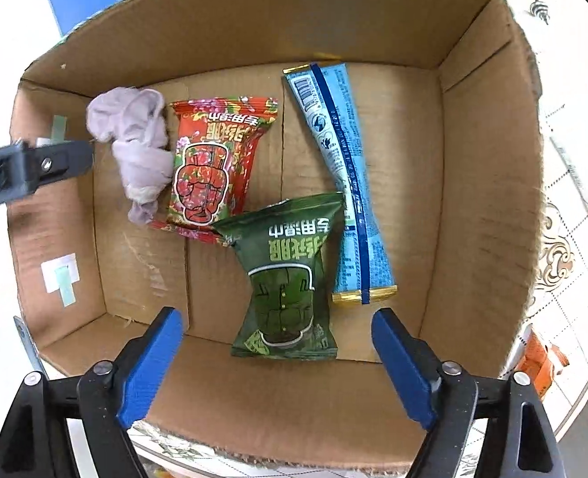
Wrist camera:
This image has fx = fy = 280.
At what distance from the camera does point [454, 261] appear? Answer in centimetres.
15.6
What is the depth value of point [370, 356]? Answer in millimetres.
208
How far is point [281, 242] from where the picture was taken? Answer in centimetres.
15.9
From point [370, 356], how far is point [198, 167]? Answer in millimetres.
201
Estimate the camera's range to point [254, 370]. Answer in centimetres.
19.8
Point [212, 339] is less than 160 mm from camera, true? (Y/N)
N
